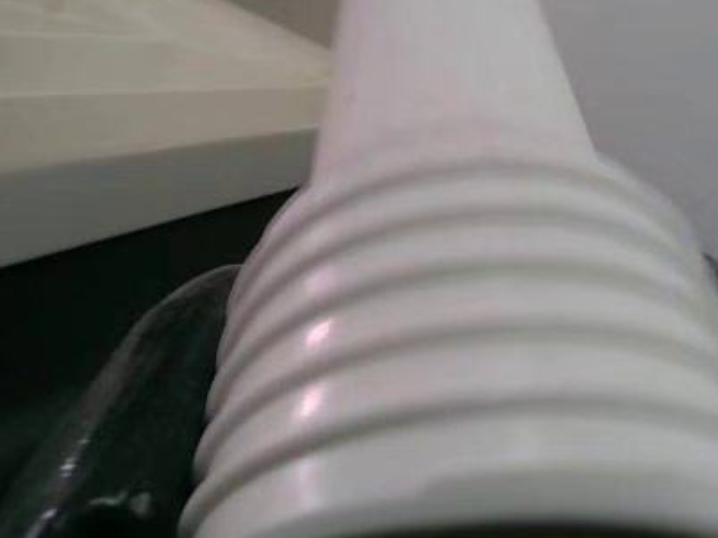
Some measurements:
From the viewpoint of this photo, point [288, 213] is 65 millimetres away.
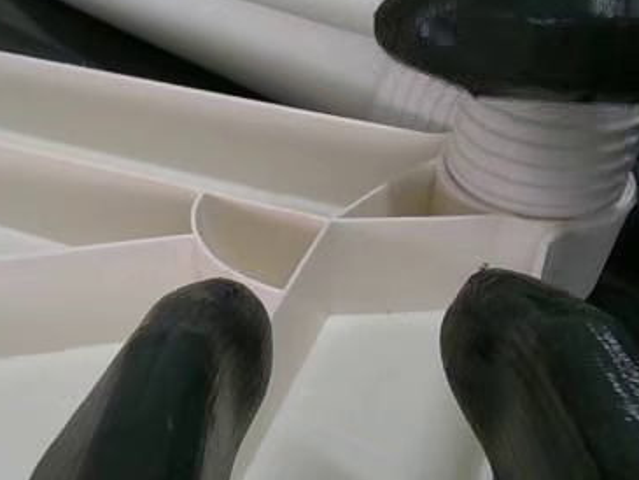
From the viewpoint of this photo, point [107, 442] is 60 millimetres away.
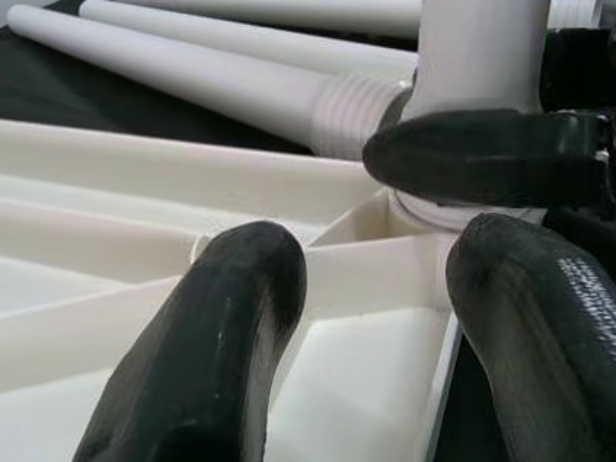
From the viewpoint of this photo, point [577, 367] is 60 millimetres away.
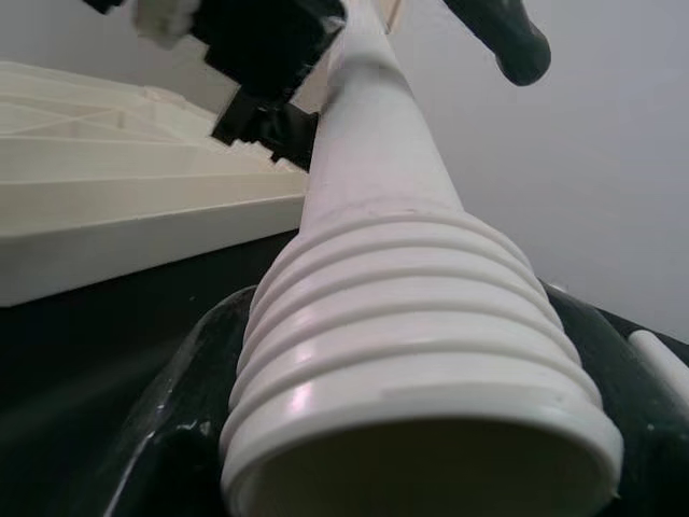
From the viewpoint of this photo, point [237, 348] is 67 millimetres away.
